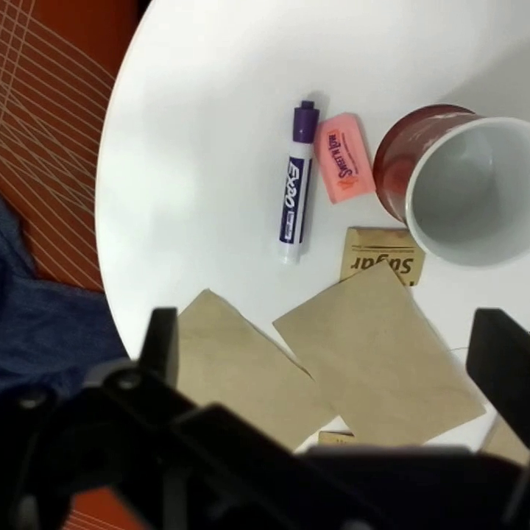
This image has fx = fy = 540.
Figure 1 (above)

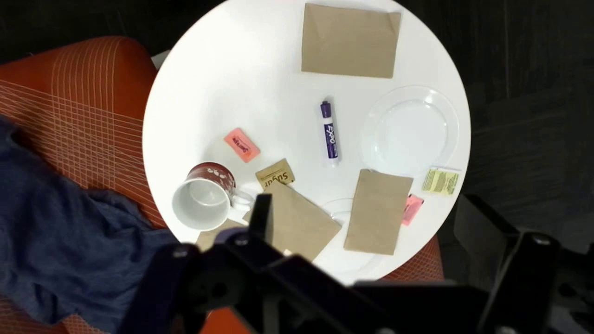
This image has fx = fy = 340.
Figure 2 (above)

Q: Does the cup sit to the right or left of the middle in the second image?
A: Left.
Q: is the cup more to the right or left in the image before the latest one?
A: Right.
